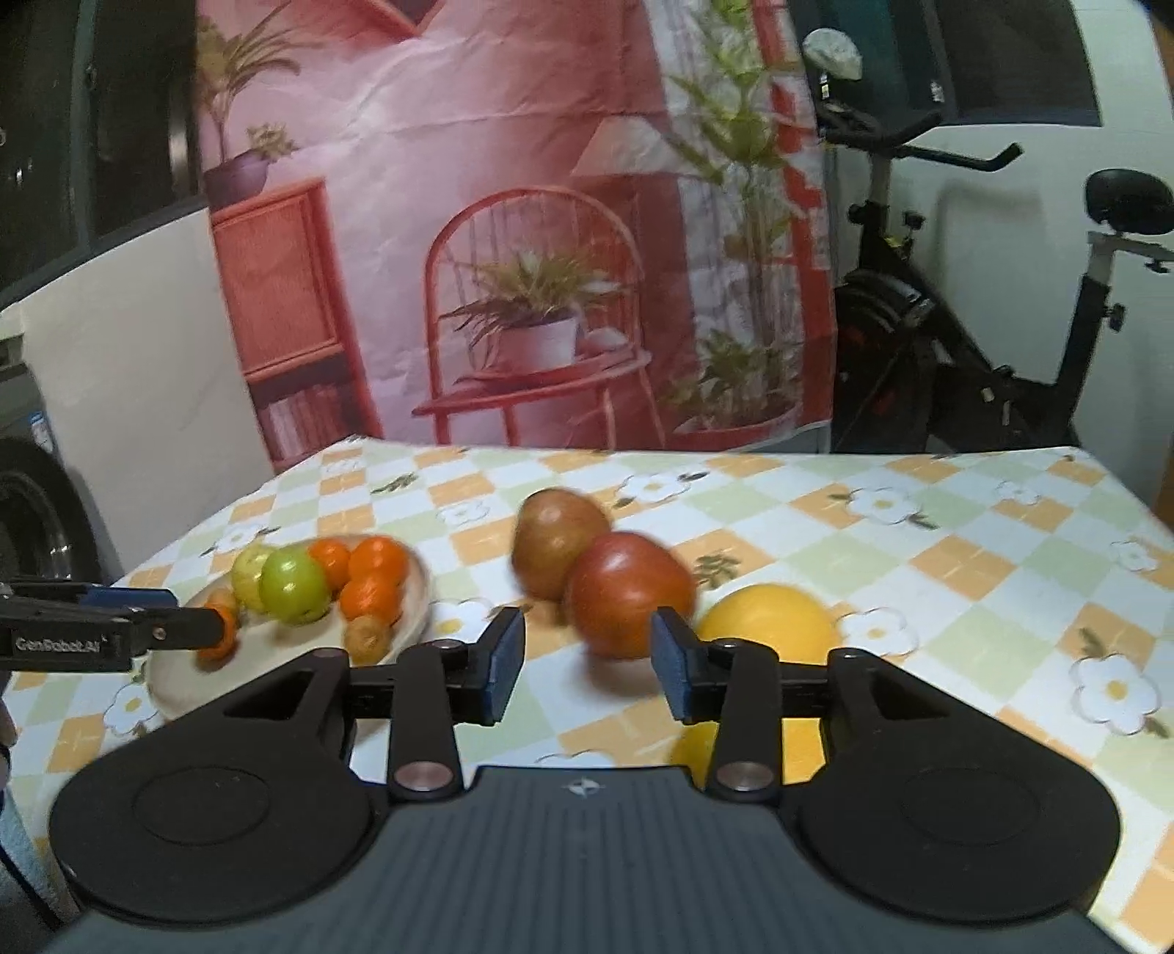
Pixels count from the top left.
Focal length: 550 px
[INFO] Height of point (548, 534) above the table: 4.6 centimetres.
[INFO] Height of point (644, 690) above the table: 0.0 centimetres.
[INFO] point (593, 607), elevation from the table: 4.1 centimetres.
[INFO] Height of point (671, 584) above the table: 4.5 centimetres.
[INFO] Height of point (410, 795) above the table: 13.5 centimetres.
